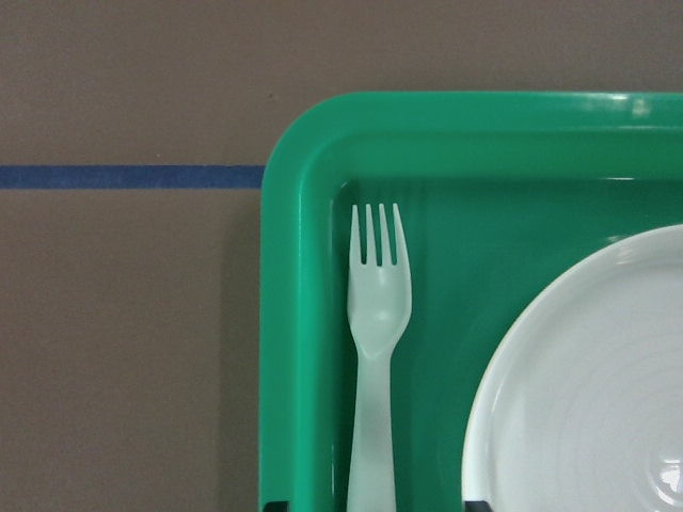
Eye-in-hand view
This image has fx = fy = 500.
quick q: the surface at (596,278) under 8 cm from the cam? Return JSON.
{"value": false}
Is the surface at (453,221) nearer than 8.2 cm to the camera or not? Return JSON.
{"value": false}
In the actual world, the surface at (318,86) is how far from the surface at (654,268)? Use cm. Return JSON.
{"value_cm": 15.2}
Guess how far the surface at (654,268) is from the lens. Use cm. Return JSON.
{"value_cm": 19.1}
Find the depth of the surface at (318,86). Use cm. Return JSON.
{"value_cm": 20.8}
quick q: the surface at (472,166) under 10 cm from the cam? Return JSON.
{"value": false}
